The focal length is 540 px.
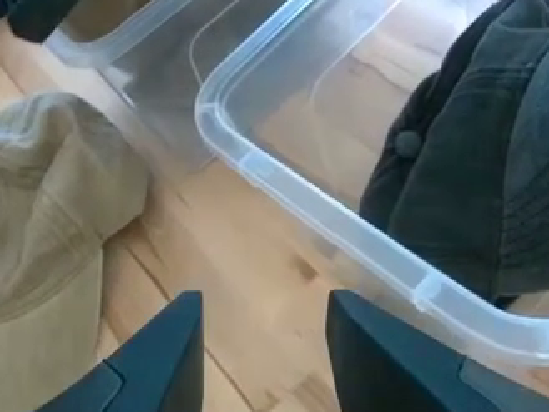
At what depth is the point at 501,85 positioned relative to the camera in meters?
0.260

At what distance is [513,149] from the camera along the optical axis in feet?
0.803

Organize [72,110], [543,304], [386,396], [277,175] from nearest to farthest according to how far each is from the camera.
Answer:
[386,396] → [277,175] → [543,304] → [72,110]

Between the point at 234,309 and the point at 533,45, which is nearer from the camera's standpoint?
the point at 533,45

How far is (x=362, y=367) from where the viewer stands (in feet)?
0.288

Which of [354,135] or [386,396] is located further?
[354,135]

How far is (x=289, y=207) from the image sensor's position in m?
0.217

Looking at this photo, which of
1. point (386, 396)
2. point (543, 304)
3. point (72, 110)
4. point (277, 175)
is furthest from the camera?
point (72, 110)

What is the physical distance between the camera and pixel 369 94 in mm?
417

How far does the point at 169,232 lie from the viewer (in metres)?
0.399

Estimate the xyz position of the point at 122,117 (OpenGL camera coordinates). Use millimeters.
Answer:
(-134, 78, -473)

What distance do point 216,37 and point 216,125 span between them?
0.127 meters

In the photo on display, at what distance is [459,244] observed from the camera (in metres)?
0.274

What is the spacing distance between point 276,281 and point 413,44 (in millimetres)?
214

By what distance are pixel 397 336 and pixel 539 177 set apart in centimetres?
16.9

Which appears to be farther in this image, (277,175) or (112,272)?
(112,272)

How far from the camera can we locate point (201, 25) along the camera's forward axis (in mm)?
329

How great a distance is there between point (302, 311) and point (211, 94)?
15.6cm

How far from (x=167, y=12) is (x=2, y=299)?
20.2 centimetres

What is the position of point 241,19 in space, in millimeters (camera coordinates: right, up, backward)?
(-22, 117, -346)

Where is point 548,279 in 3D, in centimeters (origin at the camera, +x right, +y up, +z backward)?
(11.5, -3.1, -23.9)

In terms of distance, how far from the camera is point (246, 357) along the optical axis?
334mm

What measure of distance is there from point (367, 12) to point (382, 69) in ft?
0.214
